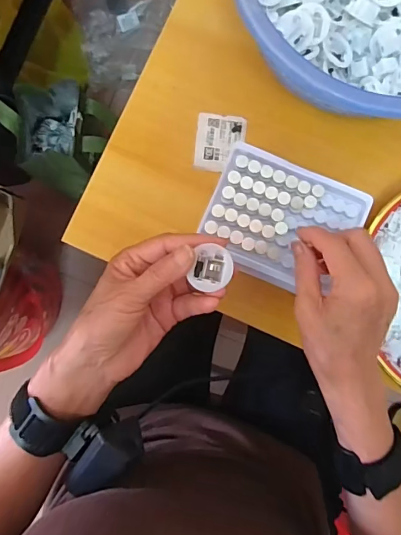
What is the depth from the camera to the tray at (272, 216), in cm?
36.5
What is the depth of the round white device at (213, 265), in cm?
29.5
